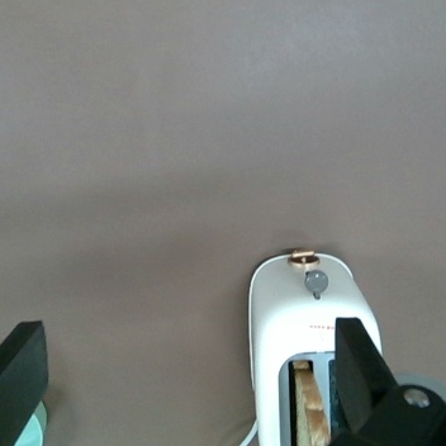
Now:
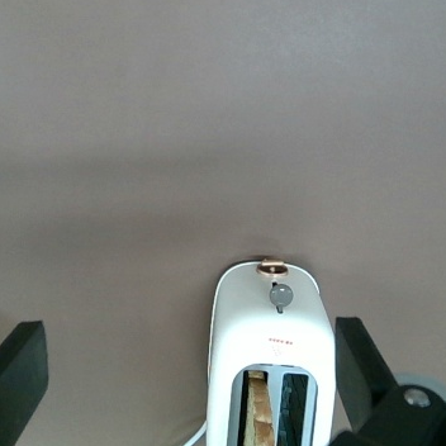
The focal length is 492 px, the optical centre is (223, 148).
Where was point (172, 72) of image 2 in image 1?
[182, 77]
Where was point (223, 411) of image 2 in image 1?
[272, 405]
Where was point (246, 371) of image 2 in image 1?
[290, 362]
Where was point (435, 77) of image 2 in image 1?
[441, 50]
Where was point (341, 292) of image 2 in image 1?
[374, 275]
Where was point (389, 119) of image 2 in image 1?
[401, 97]
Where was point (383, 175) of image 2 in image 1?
[402, 154]
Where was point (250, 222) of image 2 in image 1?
[275, 216]
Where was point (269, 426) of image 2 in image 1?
[321, 413]
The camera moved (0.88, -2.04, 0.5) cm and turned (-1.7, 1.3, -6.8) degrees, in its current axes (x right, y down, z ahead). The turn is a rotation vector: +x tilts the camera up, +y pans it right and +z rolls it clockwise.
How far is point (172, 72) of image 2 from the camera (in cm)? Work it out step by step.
Match in image 1: (182, 77)
Lens distortion: small
Without the rotation = (182, 77) rotated by (1.7, -1.3, 6.8) degrees = (180, 57)
Disparity in y = 57 - 72 = -15 px
Pixels from centre = 57 - 148 = -91 px
Depth = (focal length * move down - pixels from centre * move ahead) / disparity = (492 * (-2.04) - (-91) * 0.5) / (-15) = (-1003.68 - (-45.5)) / (-15) = -958.18 / (-15) = 63.9 cm
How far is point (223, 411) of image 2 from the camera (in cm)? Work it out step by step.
Match in image 1: (272, 405)
Lens distortion: small
Without the rotation = (272, 405) rotated by (1.7, -1.3, 6.8) degrees = (231, 390)
Disparity in y = 390 - 411 = -21 px
Pixels from centre = 390 - 148 = 242 px
Depth = (focal length * move down - pixels from centre * move ahead) / disparity = (492 * (-2.04) - 242 * 0.5) / (-21) = (-1003.68 - 121) / (-21) = -1124.68 / (-21) = 53.6 cm
